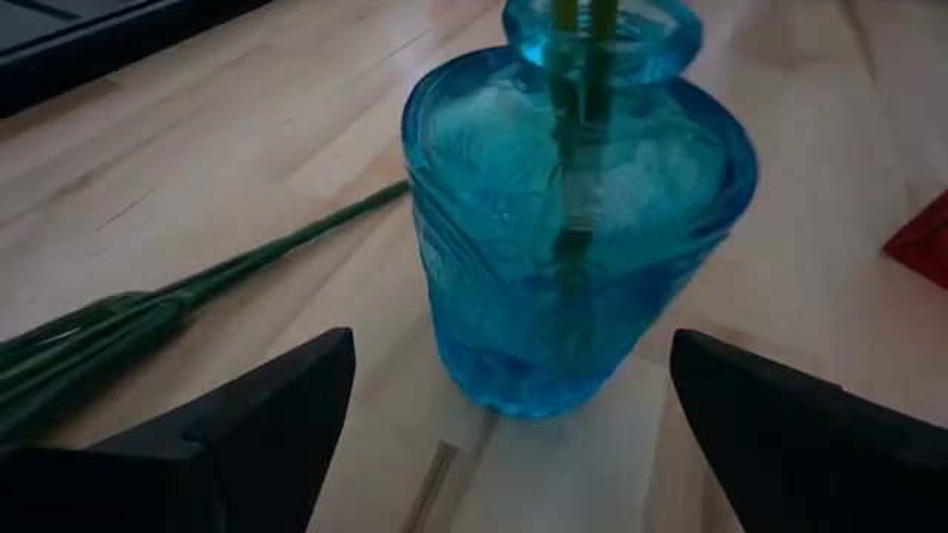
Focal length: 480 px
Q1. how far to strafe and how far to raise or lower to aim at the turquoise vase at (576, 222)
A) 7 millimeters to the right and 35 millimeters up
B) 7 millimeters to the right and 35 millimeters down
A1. A

